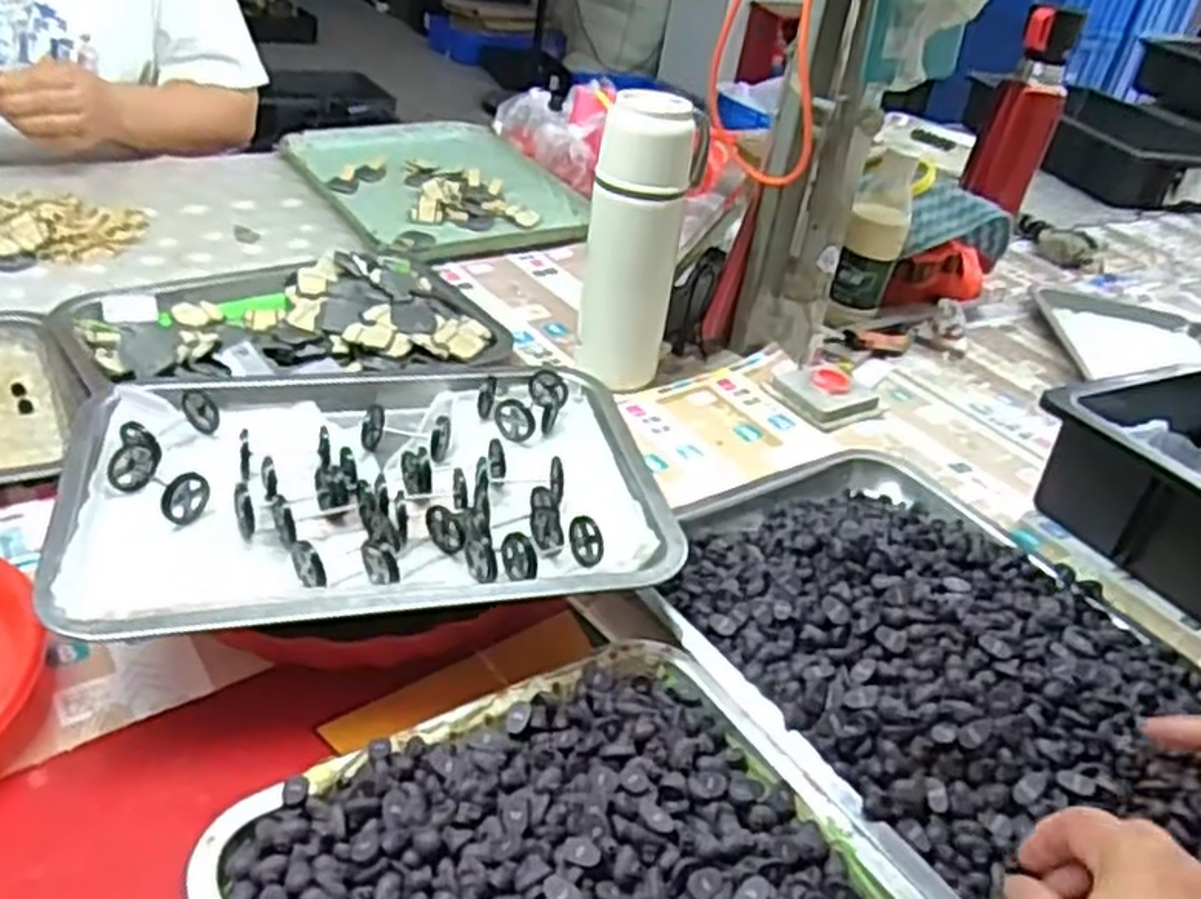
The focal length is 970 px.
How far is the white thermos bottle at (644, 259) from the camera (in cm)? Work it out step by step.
Opposite edges: (665, 91), (606, 385)
True span ≈ 22.4 cm
Span in pixels = sqrt((665 - 606)^2 + (385 - 91)^2) = 300 px
Distance = focal length * true span / span in pixels = 970 * 22.4 / 300 = 72.4 cm
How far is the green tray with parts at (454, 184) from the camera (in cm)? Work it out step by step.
Opposite edges: (280, 144), (586, 234)
True span ≈ 34.8 cm
Span in pixels = sqrt((586 - 280)^2 + (234 - 144)^2) = 319 px
Distance = focal length * true span / span in pixels = 970 * 34.8 / 319 = 105.8 cm
